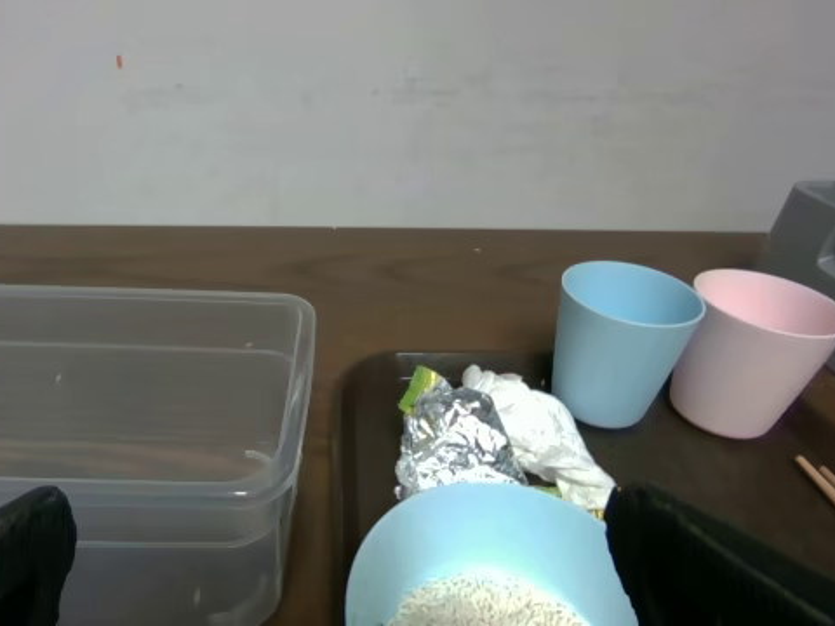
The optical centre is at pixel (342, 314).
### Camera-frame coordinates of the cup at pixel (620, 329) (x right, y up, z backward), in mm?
[147, -8, -299]

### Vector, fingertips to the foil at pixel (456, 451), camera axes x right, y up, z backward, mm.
[60, -38, -198]

